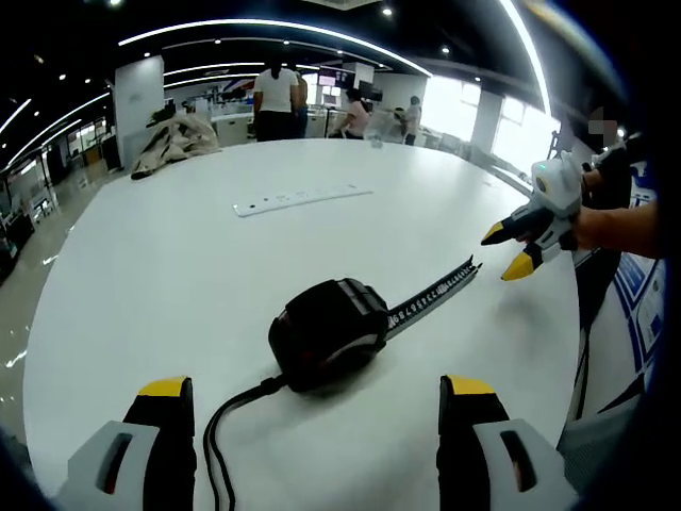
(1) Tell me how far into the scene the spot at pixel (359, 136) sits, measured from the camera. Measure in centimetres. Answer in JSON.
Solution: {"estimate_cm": 277.1}
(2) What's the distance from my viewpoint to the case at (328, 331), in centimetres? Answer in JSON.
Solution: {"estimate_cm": 12.3}
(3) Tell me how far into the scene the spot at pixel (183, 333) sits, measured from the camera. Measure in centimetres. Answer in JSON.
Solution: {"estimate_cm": 18.6}
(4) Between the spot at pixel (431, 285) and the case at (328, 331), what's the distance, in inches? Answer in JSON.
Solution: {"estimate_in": 7.2}
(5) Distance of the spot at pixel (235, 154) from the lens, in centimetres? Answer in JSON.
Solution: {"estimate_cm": 64.7}
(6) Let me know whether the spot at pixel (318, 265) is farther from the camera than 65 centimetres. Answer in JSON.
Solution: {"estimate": false}
